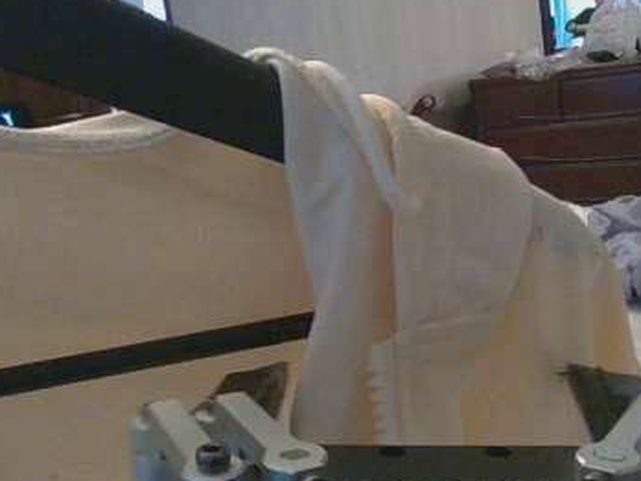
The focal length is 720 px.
1. The surface at <546, 21> or the surface at <323, 39>: which one is nearer the camera?
I'd say the surface at <546, 21>.
2. What depth does the camera see the surface at <472, 122> at?
3.36 metres from the camera.
3. For this image, determine the depth of the surface at <457, 98>.
The camera is 3.12 metres from the surface at <457, 98>.
4. The surface at <356, 2> is how far from the camera?
3.88 metres or so.
